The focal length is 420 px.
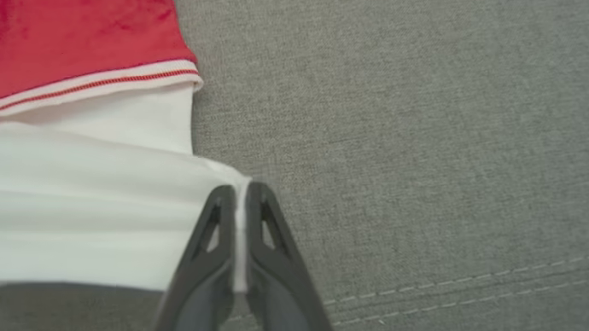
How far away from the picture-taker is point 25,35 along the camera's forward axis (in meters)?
0.177

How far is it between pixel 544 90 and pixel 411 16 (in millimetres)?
61

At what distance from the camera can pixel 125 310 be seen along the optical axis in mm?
134

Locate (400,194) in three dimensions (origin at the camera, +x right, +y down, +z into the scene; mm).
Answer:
(37, 10, 159)

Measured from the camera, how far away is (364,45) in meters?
0.189

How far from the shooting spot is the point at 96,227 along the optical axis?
0.375 ft

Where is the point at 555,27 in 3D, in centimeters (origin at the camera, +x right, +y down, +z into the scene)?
(11.2, -6.0, 20.1)

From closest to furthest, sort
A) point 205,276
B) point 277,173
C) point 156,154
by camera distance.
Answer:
point 205,276 < point 156,154 < point 277,173

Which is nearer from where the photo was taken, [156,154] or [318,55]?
[156,154]

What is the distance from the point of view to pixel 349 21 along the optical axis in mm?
196

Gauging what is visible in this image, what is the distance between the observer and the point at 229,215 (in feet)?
0.292

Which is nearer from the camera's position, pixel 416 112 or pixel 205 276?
pixel 205 276

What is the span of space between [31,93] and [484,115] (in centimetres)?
17.5

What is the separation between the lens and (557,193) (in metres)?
0.161

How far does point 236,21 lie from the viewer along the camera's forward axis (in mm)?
193

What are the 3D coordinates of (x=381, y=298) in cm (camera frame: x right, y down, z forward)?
(2.8, 4.4, 14.5)

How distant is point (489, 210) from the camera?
15.9 cm

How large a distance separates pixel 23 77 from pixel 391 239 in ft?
0.515

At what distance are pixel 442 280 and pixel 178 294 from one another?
0.349 feet

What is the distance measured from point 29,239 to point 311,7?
155 mm

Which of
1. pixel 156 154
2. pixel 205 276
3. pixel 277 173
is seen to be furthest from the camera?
pixel 277 173

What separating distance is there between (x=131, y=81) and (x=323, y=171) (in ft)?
0.265
